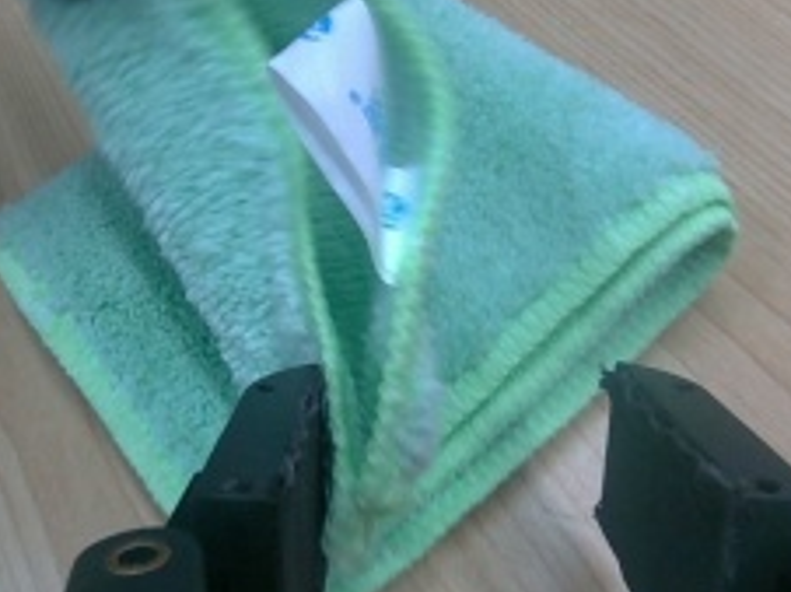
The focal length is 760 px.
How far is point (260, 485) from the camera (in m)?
0.071
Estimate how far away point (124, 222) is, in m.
0.166
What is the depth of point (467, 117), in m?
0.151
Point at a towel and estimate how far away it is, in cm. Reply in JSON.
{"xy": [183, 264], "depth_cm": 11.5}
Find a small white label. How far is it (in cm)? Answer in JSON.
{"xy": [327, 68], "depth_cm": 9.6}
